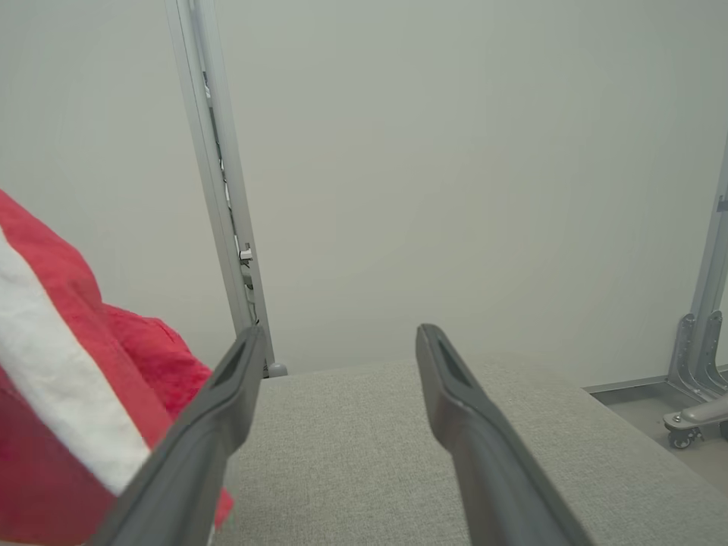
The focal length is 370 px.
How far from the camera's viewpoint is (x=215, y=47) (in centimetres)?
62.3

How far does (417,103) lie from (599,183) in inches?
15.64

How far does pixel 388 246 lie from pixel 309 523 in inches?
21.92

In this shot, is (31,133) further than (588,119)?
No

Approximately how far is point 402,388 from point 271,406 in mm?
149

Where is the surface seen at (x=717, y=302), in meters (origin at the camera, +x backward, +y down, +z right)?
(-0.848, 0.065, 0.778)

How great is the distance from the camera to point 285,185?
27.12 inches

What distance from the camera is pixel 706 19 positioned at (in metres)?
0.73

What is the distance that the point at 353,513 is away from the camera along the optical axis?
252 mm

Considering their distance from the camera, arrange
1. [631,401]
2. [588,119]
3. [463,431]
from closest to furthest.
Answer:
1. [463,431]
2. [588,119]
3. [631,401]

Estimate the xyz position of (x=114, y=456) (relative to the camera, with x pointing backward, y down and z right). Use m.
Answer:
(-0.105, 0.057, -0.077)

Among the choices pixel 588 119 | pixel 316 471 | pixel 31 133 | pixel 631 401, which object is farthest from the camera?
pixel 631 401

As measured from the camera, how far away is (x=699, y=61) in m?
0.74

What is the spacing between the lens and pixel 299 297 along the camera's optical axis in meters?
0.74

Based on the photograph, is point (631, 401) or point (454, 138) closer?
point (454, 138)

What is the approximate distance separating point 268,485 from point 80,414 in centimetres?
21.1

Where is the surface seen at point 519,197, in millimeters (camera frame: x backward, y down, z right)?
(-760, -145, 300)

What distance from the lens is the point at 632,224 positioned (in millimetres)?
807

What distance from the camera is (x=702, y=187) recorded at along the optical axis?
81.2 centimetres

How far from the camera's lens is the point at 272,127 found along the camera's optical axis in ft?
2.18

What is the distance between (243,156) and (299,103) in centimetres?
13.4

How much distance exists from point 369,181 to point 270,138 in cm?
19.3

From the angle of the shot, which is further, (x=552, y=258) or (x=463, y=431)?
(x=552, y=258)
